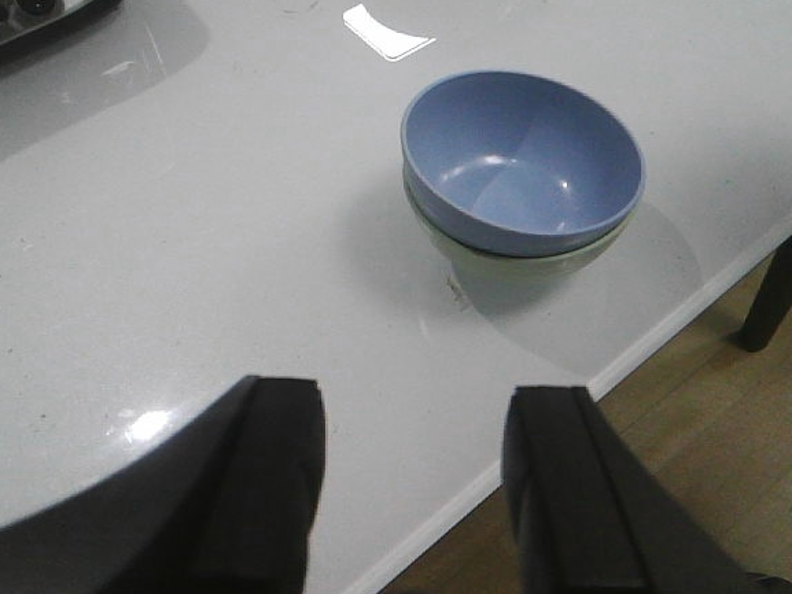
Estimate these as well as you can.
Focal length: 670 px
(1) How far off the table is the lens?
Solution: 13.2 in
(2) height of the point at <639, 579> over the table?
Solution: 10.0 in
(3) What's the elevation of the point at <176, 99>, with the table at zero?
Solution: 0.0 in
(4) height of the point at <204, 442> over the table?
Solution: 9.7 in
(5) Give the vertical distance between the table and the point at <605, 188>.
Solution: 1.6 in
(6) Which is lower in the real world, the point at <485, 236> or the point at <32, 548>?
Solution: the point at <485, 236>
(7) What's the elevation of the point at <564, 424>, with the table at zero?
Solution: 9.3 in
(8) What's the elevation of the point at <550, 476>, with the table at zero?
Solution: 9.6 in
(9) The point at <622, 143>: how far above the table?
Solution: 2.3 in
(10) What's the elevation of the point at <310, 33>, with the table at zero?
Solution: 0.0 in
